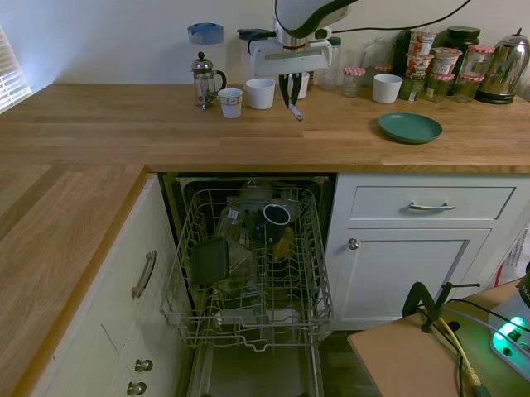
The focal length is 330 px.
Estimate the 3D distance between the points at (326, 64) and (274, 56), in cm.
13.6
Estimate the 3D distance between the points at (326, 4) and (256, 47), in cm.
23.8
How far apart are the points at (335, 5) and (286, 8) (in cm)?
9.2
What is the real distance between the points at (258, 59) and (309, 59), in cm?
12.6
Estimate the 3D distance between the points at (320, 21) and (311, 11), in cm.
3.7
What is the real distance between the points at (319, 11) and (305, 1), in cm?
3.0
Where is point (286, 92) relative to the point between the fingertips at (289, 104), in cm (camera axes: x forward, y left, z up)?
-3.9, 0.9, 2.1
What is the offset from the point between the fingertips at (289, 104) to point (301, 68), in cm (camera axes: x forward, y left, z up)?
-8.4, -2.2, 6.6
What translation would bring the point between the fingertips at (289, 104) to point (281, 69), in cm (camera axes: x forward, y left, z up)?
-9.1, 2.5, 5.9
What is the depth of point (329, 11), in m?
0.561
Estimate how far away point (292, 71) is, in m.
0.811
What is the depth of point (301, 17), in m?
0.586
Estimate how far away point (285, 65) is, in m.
0.796
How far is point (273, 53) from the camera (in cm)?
77.2
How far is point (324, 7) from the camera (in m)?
0.558
